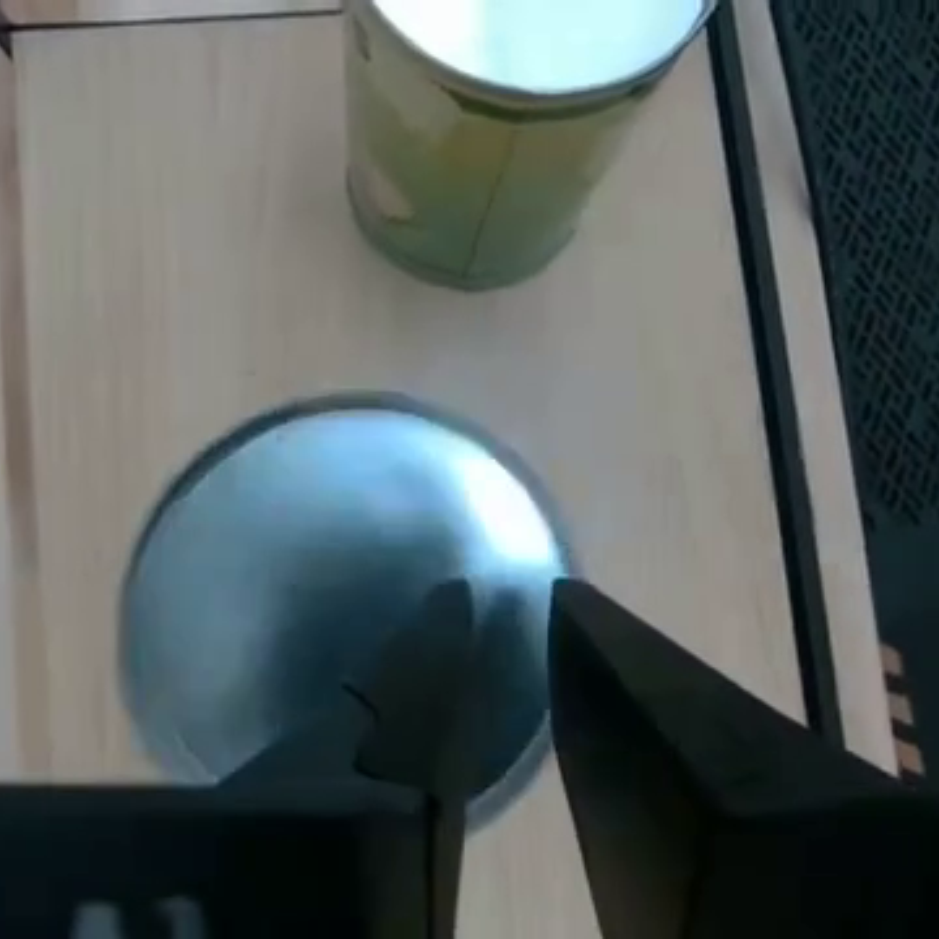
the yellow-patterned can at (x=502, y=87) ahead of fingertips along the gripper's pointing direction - 0.055 m
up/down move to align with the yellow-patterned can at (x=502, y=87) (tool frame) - 0.067 m up
